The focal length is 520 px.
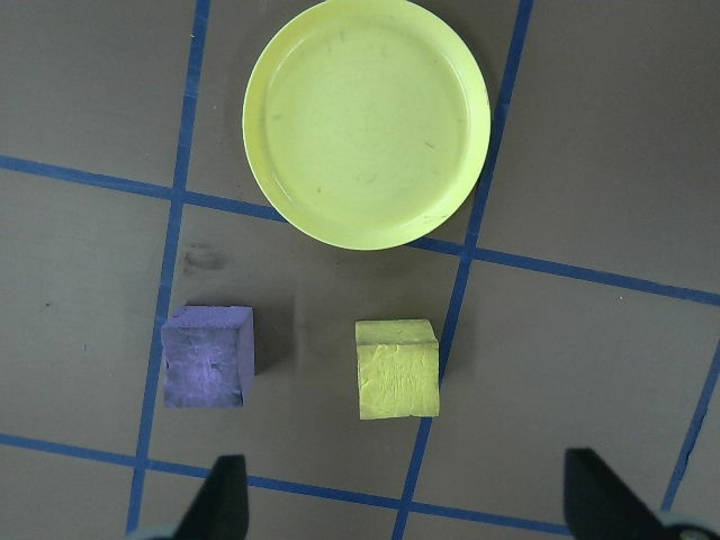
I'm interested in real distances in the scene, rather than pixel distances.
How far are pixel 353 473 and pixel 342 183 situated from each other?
0.255 meters

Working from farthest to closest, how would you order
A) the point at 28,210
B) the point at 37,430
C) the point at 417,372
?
the point at 37,430
the point at 28,210
the point at 417,372

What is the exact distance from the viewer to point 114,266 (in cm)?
42.2

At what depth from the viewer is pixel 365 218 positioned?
1.362 ft

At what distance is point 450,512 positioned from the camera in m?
0.475

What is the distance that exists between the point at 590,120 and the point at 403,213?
164mm

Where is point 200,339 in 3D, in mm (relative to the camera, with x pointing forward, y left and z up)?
(375, 118, -50)

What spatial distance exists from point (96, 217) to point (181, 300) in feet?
0.306

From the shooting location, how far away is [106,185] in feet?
1.342

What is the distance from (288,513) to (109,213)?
0.303 metres

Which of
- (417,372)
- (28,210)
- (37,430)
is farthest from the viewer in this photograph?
(37,430)

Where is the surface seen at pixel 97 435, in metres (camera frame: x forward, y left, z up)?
(0.450, 0.232, -0.145)

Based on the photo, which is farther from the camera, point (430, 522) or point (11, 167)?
point (430, 522)

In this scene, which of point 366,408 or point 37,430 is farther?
point 37,430

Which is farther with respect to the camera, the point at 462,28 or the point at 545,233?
the point at 545,233

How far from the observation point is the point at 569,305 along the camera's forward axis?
43.8cm

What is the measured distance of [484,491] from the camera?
1.546 ft

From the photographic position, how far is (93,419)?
0.447m

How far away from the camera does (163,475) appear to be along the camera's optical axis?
1.508 ft

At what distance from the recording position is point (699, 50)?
40.1 cm

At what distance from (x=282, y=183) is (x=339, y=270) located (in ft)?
0.272

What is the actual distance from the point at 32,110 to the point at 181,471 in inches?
12.64

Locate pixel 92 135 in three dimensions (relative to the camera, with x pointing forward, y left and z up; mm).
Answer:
(401, 210, 104)
